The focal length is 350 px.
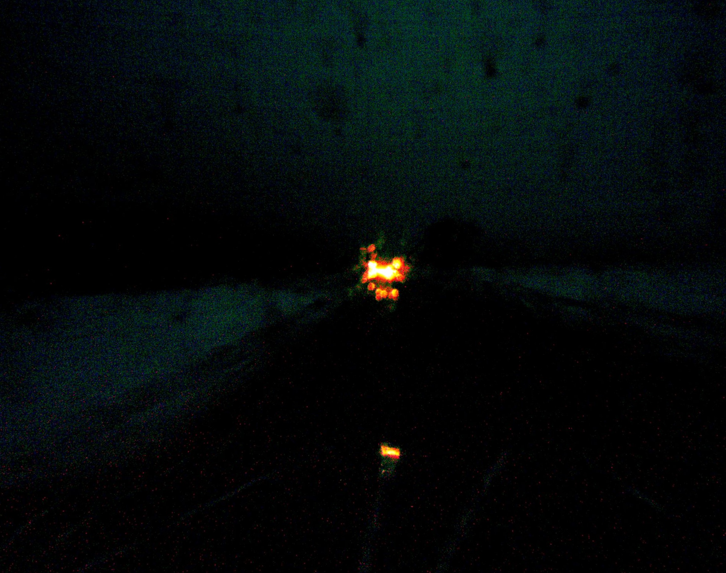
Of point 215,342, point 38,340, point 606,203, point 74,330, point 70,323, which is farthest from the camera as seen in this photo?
point 70,323

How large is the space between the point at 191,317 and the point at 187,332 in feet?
13.5

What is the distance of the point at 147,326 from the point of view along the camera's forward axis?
590 inches

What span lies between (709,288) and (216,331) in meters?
22.3

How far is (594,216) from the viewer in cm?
689

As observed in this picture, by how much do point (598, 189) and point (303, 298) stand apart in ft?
72.8

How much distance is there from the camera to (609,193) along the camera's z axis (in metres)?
6.69

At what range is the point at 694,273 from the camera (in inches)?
1128

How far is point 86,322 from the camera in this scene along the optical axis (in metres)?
17.5

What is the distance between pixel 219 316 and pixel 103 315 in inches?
314

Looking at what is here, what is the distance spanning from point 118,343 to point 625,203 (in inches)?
555

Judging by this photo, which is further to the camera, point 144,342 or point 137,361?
point 144,342

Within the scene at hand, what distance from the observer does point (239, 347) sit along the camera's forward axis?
9.06m

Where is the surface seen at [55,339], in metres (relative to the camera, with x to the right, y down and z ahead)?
(-10.21, 1.70, 12.67)

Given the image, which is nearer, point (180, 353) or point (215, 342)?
point (180, 353)

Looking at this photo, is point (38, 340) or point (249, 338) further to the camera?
point (38, 340)

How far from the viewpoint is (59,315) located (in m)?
22.4

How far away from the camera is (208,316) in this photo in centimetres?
1713

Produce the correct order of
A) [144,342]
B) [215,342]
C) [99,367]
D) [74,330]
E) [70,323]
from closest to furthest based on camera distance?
[99,367]
[215,342]
[144,342]
[74,330]
[70,323]

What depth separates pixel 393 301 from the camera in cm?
1684

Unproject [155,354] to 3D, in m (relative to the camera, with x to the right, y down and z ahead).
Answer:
(-5.38, 1.74, 9.72)

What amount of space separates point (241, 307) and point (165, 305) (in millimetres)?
8986

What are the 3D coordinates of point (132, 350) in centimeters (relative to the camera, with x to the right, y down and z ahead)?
(-631, 172, 1026)
